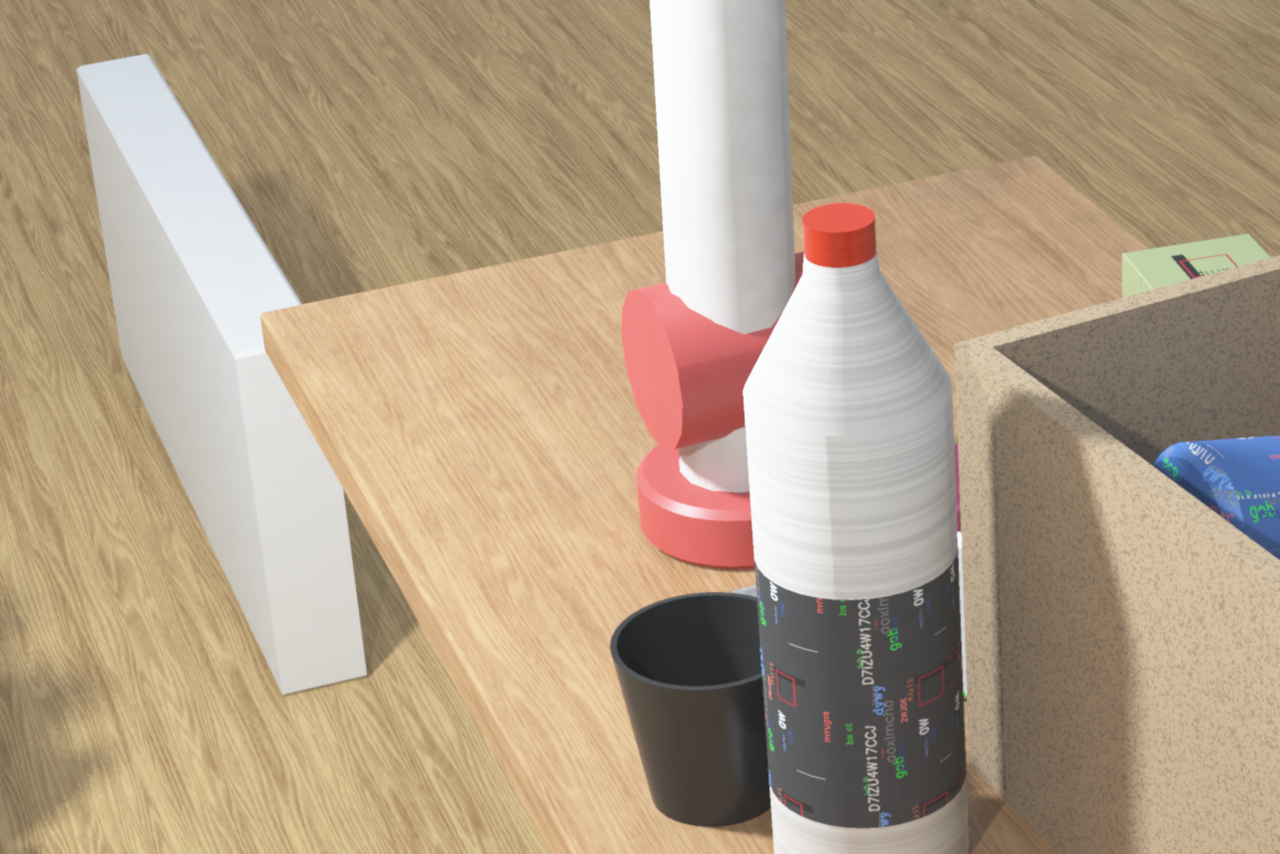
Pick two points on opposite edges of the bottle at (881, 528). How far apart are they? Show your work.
Physical span ≈ 8.6 cm
Edge pixels: (753, 534), (956, 526)
Apparent span = √((956 − 753)² + (534 − 526)²) = 203 px
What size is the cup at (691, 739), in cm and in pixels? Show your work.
Physical span ≈ 10.8 cm
Edge pixels: (681, 595), (697, 825)
Apparent span = √((697 − 681)² + (825 − 595)²) = 231 px
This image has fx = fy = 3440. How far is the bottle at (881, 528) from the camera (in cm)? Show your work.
Depth = focal length × physical span / apparent span = 3440 × 8.6 / 203 = 145.7 cm
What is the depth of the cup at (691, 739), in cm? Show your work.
Depth = focal length × physical span / apparent span = 3440 × 10.8 / 231 = 160.8 cm
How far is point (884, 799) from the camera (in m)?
1.491
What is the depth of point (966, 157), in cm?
380.2
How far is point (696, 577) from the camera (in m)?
1.787
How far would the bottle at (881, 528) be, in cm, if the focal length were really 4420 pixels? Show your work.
Depth = focal length × physical span / apparent span = 4420 × 8.6 / 203 = 187.3 cm
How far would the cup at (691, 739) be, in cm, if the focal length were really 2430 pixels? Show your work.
Depth = focal length × physical span / apparent span = 2430 × 10.8 / 231 = 113.6 cm
